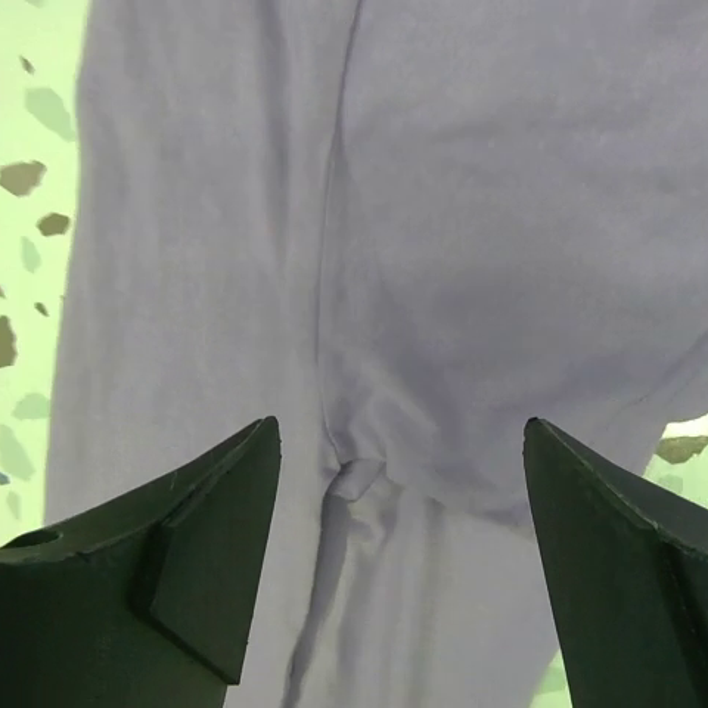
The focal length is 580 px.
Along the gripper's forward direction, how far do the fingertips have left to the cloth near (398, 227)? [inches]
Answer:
3.3
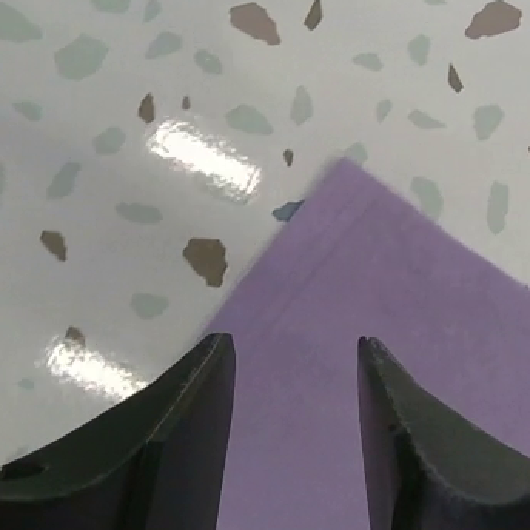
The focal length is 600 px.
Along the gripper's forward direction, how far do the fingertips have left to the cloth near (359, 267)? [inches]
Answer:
2.6
